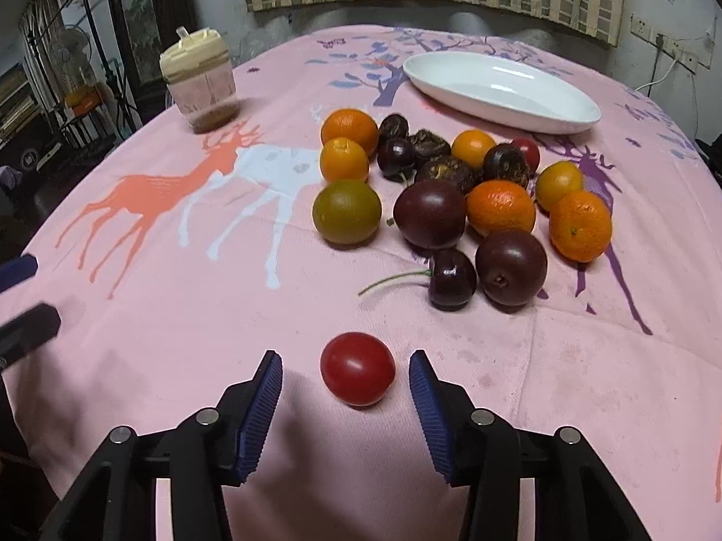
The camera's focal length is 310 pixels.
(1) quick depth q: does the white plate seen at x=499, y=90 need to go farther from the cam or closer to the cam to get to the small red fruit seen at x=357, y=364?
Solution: Closer.
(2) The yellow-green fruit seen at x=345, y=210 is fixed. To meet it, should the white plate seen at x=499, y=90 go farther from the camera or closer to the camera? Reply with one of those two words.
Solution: Closer.
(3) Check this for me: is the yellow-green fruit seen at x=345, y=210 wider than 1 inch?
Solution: Yes.
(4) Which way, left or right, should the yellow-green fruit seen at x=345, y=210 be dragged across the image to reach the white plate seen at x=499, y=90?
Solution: Right.
